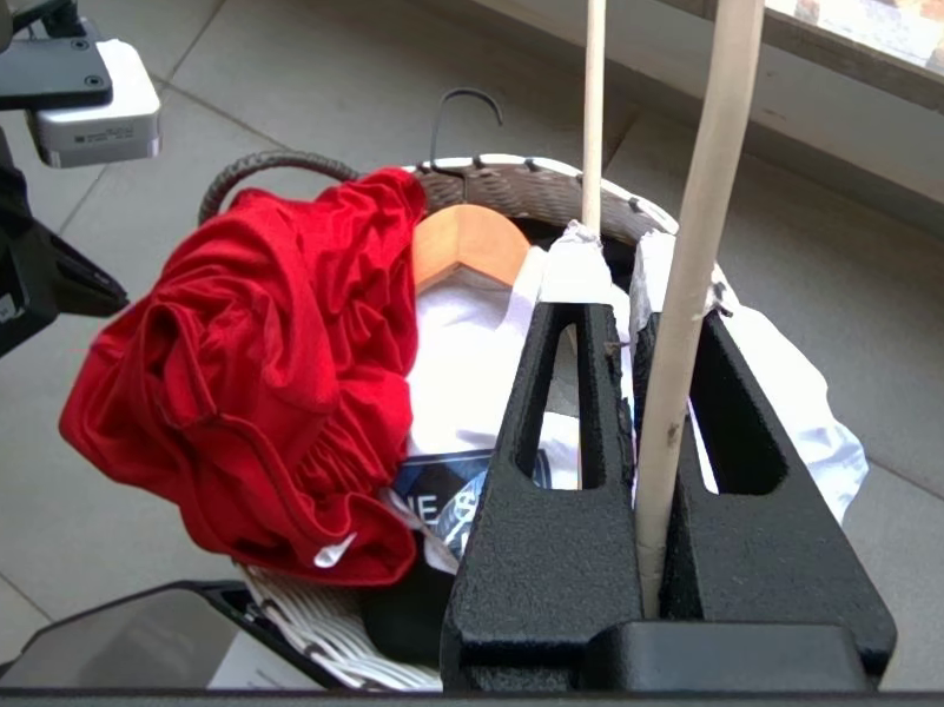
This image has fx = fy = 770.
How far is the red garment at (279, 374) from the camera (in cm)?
43.0
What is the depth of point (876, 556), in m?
0.707
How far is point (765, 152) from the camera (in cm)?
80.4
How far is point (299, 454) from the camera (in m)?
0.401
